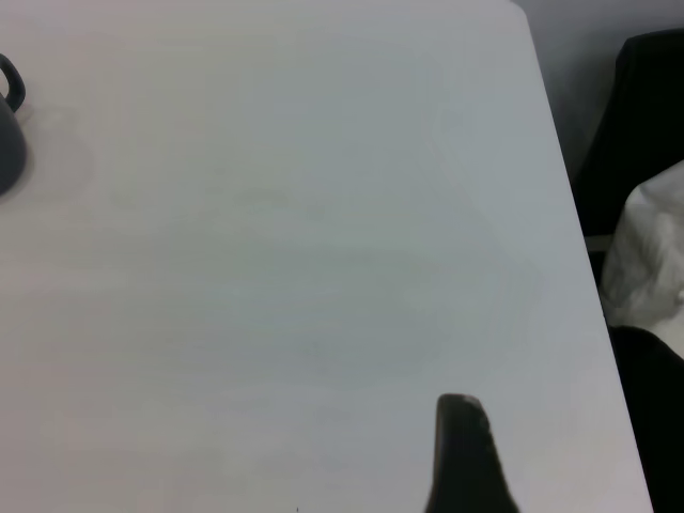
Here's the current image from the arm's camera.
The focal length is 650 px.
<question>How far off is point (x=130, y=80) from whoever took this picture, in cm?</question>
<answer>About 62 cm from the camera.</answer>
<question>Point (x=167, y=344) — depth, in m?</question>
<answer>About 0.49 m.</answer>
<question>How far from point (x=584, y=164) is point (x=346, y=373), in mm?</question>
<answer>About 556 mm apart.</answer>
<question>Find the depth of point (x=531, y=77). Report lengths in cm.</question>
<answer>It's about 68 cm away.</answer>
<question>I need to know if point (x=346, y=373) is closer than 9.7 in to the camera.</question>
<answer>nope</answer>
